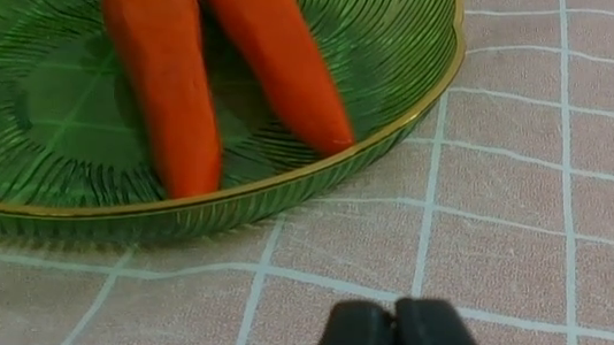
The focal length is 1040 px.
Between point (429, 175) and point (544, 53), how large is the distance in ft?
0.33

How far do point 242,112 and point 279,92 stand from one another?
0.103 ft

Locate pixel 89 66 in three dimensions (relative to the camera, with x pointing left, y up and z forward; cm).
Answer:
(8.6, 4.2, 41.1)

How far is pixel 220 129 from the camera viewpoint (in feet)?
1.24

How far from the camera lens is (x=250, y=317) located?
304mm

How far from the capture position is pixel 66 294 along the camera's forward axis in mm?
311

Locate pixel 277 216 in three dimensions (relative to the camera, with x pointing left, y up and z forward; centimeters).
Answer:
(0.9, -1.4, 33.9)

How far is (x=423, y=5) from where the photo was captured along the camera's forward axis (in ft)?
1.33

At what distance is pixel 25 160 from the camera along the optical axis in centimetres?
36.3

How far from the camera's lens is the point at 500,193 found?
0.35m

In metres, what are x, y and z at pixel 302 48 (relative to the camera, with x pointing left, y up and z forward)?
(0.001, 0.044, 0.365)

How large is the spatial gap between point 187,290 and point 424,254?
0.243ft

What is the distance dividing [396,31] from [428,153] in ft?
0.22

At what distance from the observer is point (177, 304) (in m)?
0.31

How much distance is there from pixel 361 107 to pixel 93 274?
12.1cm

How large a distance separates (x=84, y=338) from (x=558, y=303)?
0.14 m

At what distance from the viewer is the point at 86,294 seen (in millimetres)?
311

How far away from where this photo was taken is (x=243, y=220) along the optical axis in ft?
1.06
